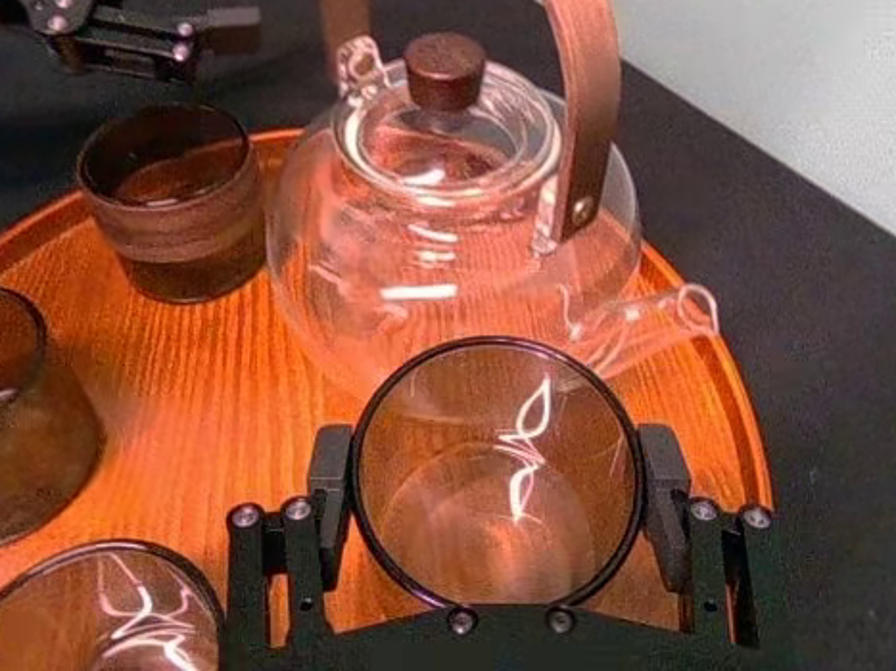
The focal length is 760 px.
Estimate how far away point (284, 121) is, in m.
0.427
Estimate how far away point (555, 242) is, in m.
0.233
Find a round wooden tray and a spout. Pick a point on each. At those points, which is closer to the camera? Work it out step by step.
Round wooden tray: at (210, 399), depth ≈ 28.9 cm
Spout: at (620, 332), depth ≈ 24.1 cm
Depths: 24.1 < 28.9
Closer to the camera: spout
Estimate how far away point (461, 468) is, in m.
0.203
